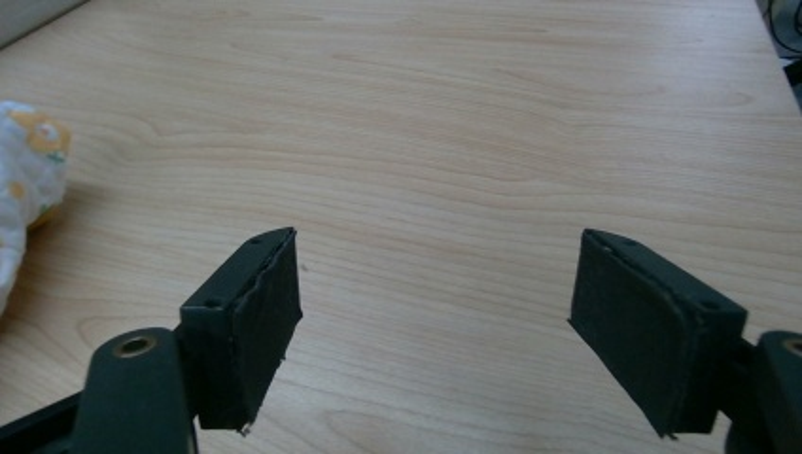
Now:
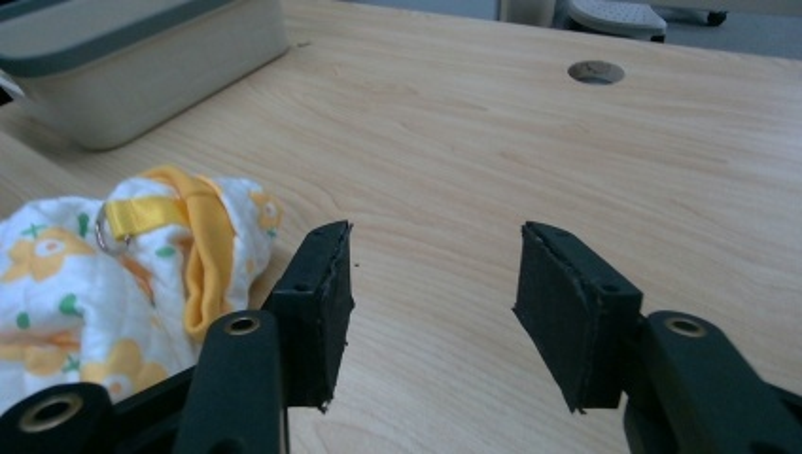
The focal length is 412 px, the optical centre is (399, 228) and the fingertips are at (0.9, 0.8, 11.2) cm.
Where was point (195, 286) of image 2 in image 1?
out of view
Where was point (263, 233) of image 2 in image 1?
[41, 157]
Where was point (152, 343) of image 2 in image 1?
out of view
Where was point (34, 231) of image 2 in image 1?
out of view
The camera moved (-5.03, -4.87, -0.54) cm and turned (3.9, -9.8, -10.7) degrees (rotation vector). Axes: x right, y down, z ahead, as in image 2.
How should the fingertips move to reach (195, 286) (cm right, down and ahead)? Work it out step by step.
Same point in image 1: out of view, so can't triangulate
Depth ≈ 17.9 cm
Right of the camera = (x - centre x) * depth / focal length = (195 - 399) * 17.9 / 412 = -8.9 cm
Down from the camera = (y - centre y) * depth / focal length = (286 - 228) * 17.9 / 412 = 2.5 cm
Offset = (right, down, depth) - fingertips = (-8.9, 2.5, 17.9) - (0.9, 0.8, 11.2) = (-9.8, 1.7, 6.7) cm
Is that point where the fingertips would close? no
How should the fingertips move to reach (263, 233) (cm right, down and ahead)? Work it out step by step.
Same point in image 1: (41, 157)
Lens distortion: small
With the camera's turn undone = (41, 157) rotated by (-3.9, 9.8, 10.7) degrees = (167, 141)
Parallax in x = 167 - 263 = -96 px
Pixels from centre = 167 - 399 = -232 px
Depth = (focal length * move right - pixels from centre * move ahead) / parallax = (412 * (-5.03) - (-232) * (-0.54)) / (-96) = (-2072.36 - 125.28) / (-96) = -2197.64 / (-96) = 22.9 cm
Right of the camera = (x - centre x) * depth / focal length = (263 - 399) * 22.9 / 412 = -7.6 cm
Down from the camera = (y - centre y) * depth / focal length = (233 - 228) * 22.9 / 412 = 0.3 cm
Offset = (right, down, depth) - fingertips = (-7.6, 0.3, 22.9) - (0.9, 0.8, 11.2) = (-8.5, -0.5, 11.7) cm
Is that point where the fingertips would close? no
